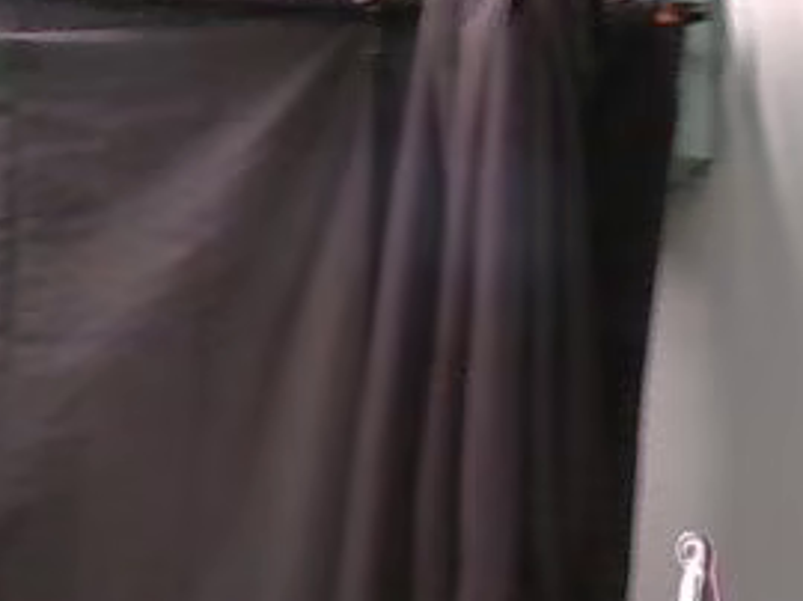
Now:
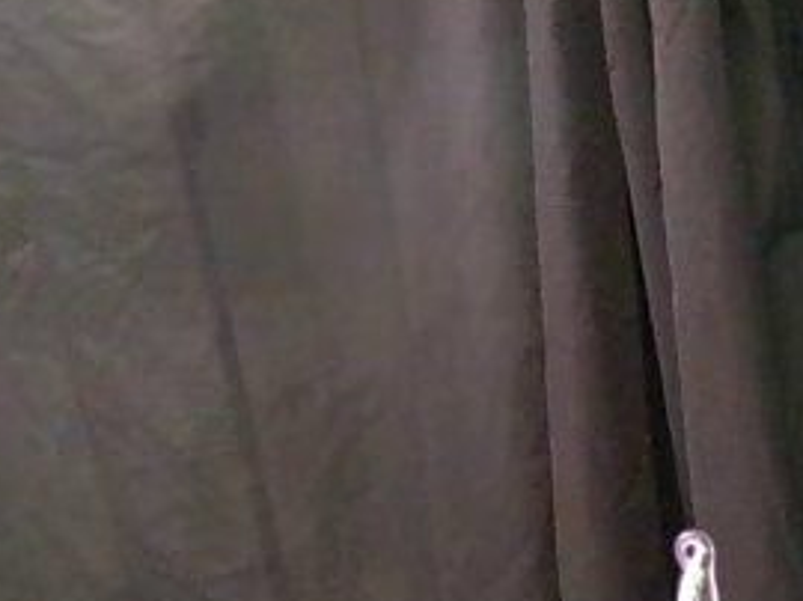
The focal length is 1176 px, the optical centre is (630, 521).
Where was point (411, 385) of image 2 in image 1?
out of view
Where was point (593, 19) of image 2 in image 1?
[408, 541]
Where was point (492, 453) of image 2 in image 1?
out of view
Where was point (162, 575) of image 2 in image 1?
out of view
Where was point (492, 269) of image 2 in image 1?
out of view
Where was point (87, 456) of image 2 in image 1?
out of view
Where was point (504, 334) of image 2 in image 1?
out of view
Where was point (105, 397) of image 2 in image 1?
out of view
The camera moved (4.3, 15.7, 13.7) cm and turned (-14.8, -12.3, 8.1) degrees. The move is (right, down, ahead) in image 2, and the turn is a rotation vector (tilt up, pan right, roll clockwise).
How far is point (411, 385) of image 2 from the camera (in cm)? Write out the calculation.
In image 1: out of view, so can't triangulate
Depth by eye ≈ 115.5 cm
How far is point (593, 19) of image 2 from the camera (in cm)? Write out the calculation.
In image 1: (408, 541)
Lens distortion: small
With the camera's turn undone = (408, 541) rotated by (14.8, 12.3, -8.1) degrees = (644, 248)
Disparity in y = 248 − 19 = 229 px
Pixels from centre = 248 − 521 = -273 px
Depth = (focal length × move down − pixels from centre × move ahead) / disparity = (1176 × 15.7 − (-273) × 13.7) / 229 = (18463.2 − (-3740.1)) / 229 = 22203.3 / 229 = 97.0 cm
